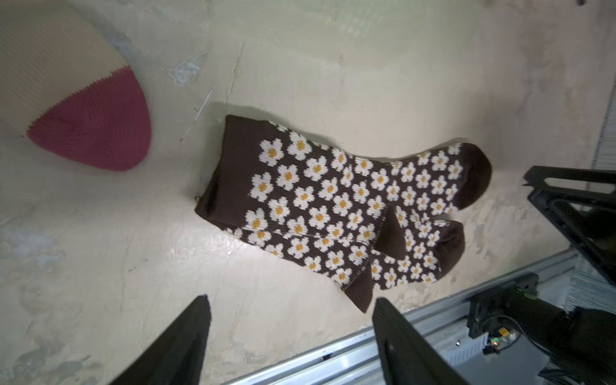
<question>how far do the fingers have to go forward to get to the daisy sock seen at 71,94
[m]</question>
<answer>The approach depth from the fingertips to the daisy sock seen at 71,94 is about 0.056 m.</answer>
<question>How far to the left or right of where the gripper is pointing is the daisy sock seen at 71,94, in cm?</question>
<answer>With respect to the gripper tips, the lateral displacement of the daisy sock seen at 71,94 is 11.5 cm left.</answer>
